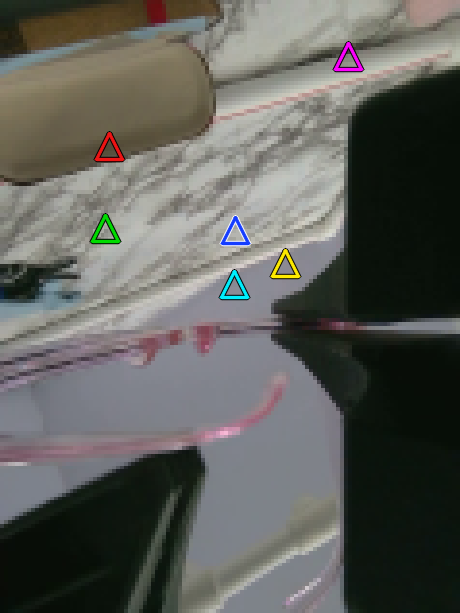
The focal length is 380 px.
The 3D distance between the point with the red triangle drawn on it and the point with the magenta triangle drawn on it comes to 218 millimetres.
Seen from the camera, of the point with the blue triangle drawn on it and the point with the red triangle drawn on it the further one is the point with the blue triangle drawn on it.
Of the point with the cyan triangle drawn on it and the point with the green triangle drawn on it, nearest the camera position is the point with the green triangle drawn on it.
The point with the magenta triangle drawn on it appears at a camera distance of 317 millimetres.
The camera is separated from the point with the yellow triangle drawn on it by 760 millimetres.
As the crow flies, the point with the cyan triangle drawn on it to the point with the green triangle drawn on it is 397 millimetres.
